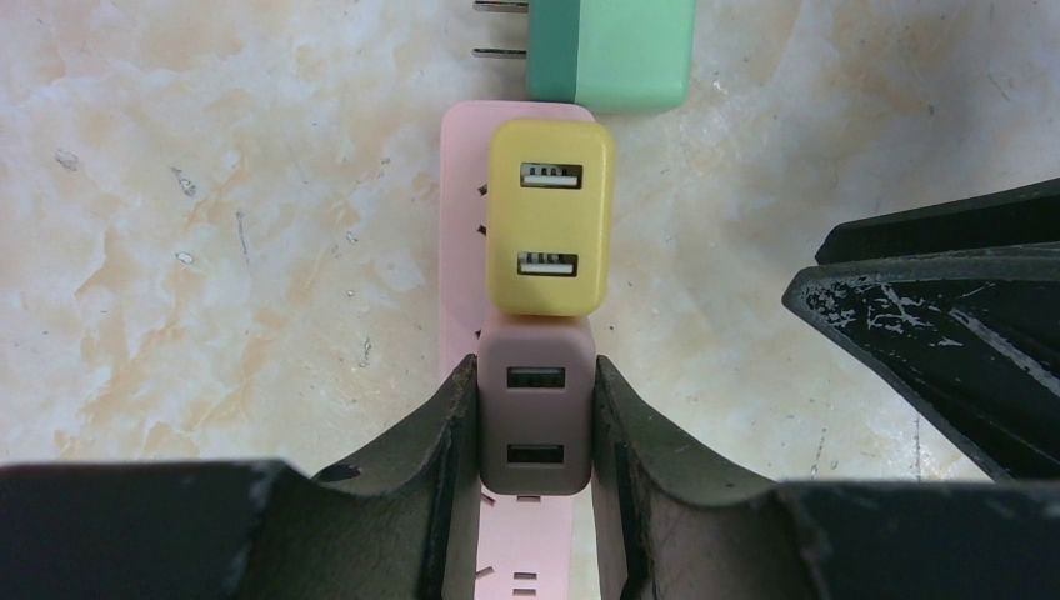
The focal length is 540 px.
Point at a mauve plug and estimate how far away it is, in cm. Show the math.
Position in the image: (535, 414)
Edge pixels: (529, 496), (538, 317)
Size in the image = √((538 − 529)² + (496 − 317)²) = 179 px
Real size ≈ 4.0 cm
Distance from the camera = focal length × real size / size in the image = 540 × 4.0 / 179 = 12.1 cm
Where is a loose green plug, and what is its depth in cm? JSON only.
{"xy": [613, 51], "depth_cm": 14.5}
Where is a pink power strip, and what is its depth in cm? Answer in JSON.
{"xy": [464, 250], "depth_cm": 15.5}
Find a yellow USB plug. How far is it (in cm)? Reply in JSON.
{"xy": [551, 219], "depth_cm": 10.9}
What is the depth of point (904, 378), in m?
0.126
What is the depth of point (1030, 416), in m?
0.112
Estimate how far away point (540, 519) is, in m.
0.175
